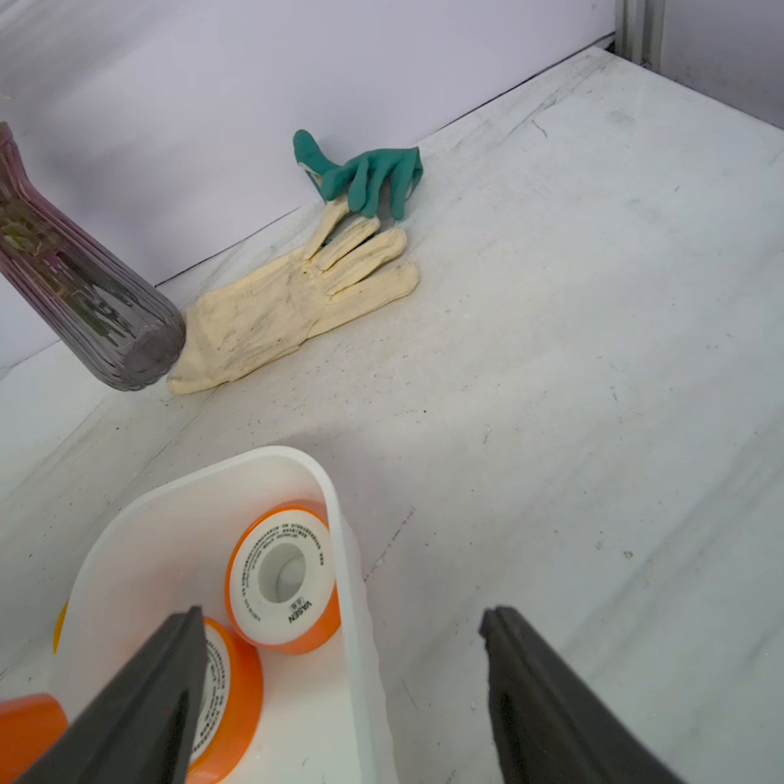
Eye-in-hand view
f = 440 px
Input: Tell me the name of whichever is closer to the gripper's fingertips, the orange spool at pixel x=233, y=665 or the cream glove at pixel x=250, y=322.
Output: orange spool
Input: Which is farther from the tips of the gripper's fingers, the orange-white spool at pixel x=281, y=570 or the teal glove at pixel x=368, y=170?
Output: teal glove
